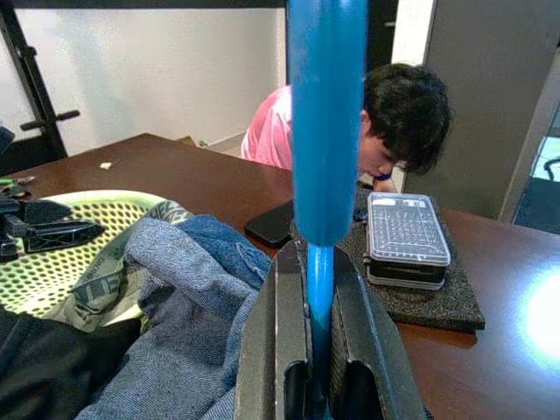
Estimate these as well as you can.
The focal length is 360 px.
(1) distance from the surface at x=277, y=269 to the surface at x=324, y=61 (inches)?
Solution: About 1.9 inches apart.
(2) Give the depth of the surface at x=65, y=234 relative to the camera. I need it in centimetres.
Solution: The camera is 39.9 centimetres from the surface at x=65, y=234.
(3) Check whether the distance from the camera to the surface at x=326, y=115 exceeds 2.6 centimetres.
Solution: Yes
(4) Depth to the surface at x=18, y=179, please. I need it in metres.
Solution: The depth is 0.782 metres.
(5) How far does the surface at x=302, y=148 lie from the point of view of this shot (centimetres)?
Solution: Maybe 6.7 centimetres.
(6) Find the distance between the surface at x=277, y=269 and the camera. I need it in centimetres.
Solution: Around 8.6 centimetres.
